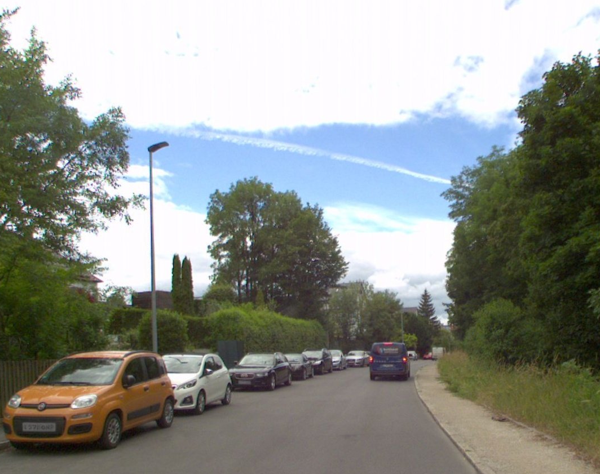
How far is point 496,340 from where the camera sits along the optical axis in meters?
21.3

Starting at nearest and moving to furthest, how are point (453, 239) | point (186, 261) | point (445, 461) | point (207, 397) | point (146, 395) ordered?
point (445, 461)
point (146, 395)
point (207, 397)
point (186, 261)
point (453, 239)

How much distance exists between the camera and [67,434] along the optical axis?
797 centimetres

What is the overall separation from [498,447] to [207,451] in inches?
170

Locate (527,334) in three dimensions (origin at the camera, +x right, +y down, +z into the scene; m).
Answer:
(9.49, 3.91, 21.63)

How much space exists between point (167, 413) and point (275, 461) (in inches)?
172

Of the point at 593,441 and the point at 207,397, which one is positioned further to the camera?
the point at 207,397

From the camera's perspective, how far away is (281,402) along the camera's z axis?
1542 centimetres

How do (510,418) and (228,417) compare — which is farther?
(228,417)

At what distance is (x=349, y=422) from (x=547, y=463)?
5.32 m

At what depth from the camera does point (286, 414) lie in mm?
12534

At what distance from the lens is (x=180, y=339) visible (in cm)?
2237

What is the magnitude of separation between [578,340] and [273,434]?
35.6 ft

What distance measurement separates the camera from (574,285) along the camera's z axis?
15520 millimetres

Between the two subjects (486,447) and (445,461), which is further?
(486,447)

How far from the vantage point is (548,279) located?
16.4m

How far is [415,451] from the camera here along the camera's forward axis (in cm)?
752

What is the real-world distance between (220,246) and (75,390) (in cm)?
4309

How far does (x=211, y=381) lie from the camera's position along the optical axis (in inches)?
540

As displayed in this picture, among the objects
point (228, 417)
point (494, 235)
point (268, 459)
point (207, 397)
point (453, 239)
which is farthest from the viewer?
point (453, 239)

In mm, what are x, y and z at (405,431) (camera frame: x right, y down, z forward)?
(1979, 3522, 9556)

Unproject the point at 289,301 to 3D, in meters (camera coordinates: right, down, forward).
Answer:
(-0.81, 5.81, 49.57)

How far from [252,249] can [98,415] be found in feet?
151
